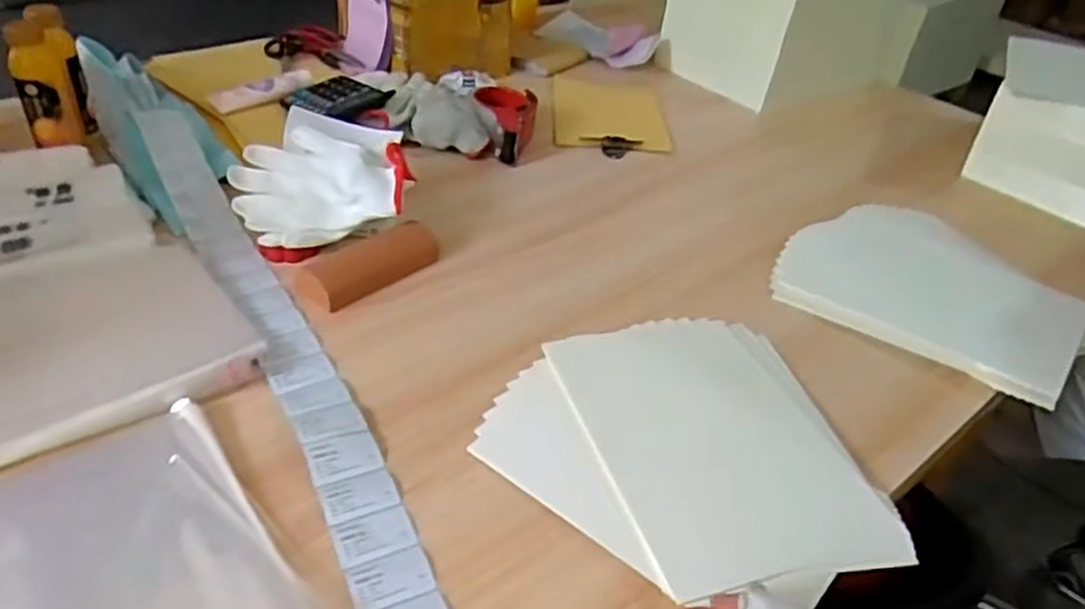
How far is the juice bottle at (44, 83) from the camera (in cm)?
93.0
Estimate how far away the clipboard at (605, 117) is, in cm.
122.6
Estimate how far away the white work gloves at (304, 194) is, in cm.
88.6
